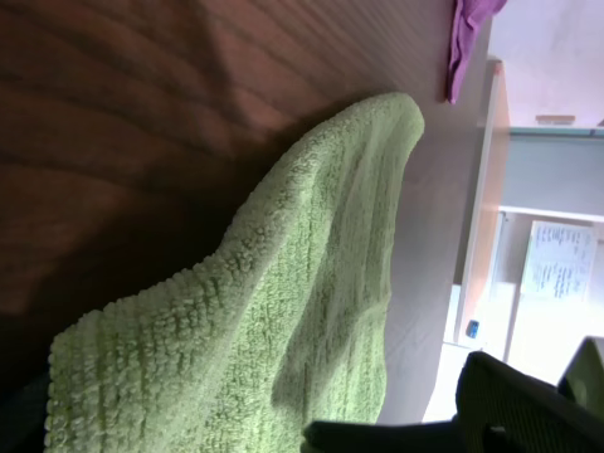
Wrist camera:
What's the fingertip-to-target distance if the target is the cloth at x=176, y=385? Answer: 20 mm
